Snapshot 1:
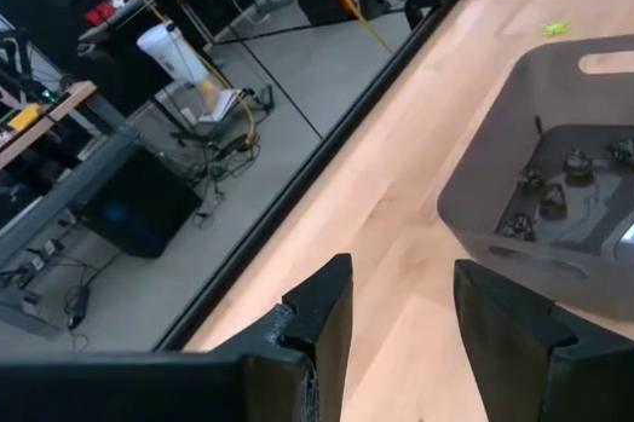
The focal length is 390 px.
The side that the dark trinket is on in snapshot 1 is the right.
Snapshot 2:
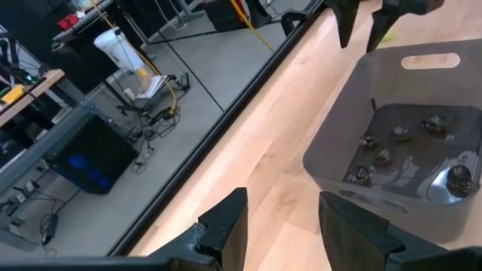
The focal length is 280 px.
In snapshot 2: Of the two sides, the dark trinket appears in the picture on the right.
